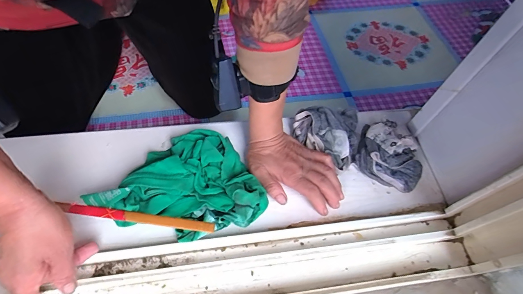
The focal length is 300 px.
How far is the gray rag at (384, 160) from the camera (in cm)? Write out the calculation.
Opposite edges: (388, 119), (388, 186)
True size ≈ 10.5 cm
Size in the image = 186 - 119 = 67 px
Depth = focal length * true size / size in the image = 300 * 10.5 / 67 = 47.0 cm
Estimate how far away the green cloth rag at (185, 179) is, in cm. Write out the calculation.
Opposite edges: (84, 194), (246, 227)
True size ≈ 22.6 cm
Size in the image = sqrt((246 - 84)^2 + (227 - 194)^2) = 165 px
Depth = focal length * true size / size in the image = 300 * 22.6 / 165 = 41.1 cm
